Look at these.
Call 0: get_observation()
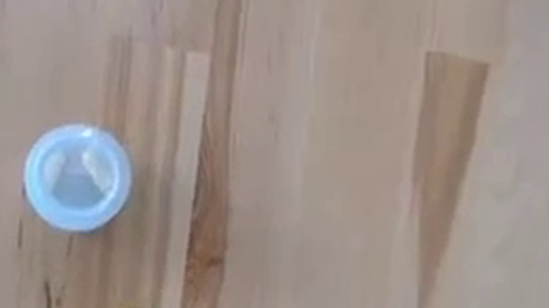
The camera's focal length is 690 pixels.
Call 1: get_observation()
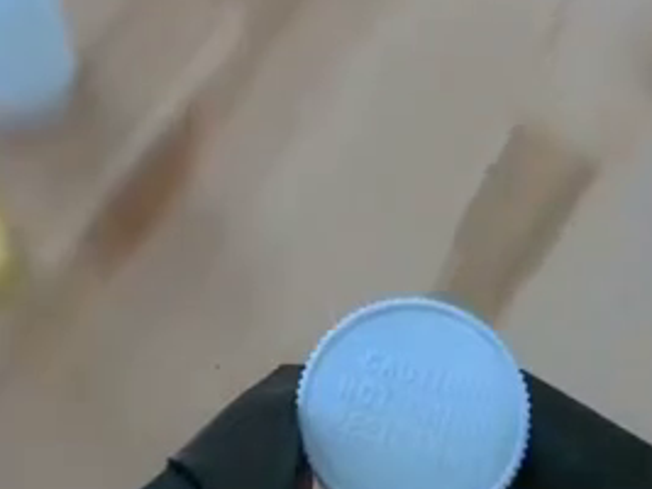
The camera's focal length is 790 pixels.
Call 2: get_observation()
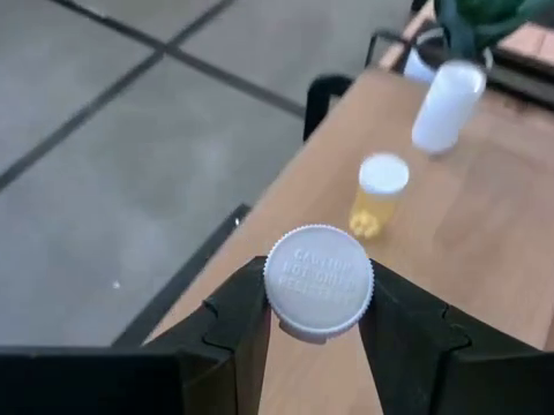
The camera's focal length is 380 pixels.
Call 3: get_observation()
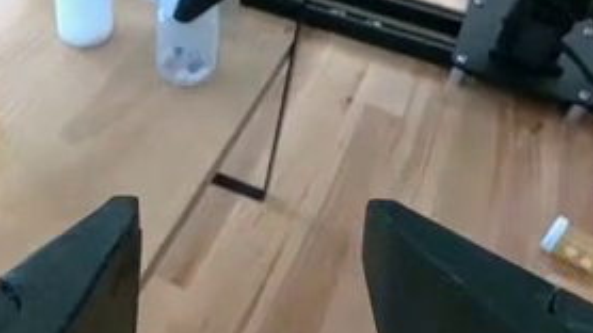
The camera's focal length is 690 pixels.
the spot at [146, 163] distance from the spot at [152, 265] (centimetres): 5.9
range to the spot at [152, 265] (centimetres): 30.5
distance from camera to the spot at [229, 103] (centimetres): 37.9
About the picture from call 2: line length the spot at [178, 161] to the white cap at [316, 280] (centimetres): 153.4
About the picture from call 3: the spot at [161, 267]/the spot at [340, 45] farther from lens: spot at [340, 45]
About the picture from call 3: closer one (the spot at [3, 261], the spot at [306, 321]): spot at [3, 261]
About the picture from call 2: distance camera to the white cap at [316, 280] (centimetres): 8.8
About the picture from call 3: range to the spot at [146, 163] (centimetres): 34.0
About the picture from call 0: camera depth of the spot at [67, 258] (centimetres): 25.4
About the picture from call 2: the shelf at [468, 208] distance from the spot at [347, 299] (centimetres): 21.0
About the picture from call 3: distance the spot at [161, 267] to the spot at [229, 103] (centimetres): 15.2
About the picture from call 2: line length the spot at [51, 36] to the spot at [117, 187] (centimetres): 116.1
